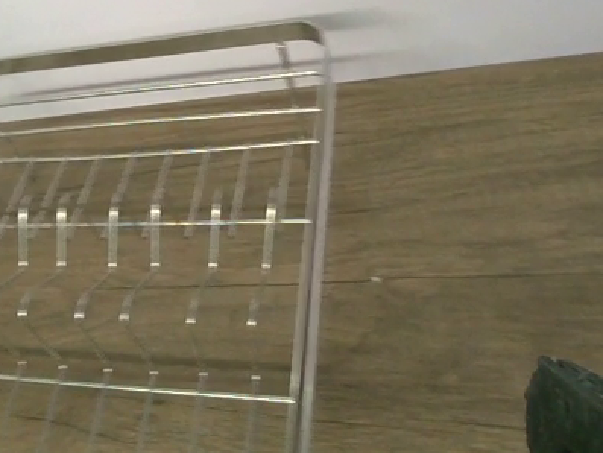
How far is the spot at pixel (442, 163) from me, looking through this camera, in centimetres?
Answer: 39.9cm.
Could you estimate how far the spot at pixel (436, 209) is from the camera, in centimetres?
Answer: 38.3cm.
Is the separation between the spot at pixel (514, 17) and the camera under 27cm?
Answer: No.
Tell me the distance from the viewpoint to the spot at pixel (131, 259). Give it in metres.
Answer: 0.411m.
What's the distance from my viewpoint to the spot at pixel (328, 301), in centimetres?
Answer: 36.6cm.
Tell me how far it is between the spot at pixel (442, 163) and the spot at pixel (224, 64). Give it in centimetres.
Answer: 17.9cm.
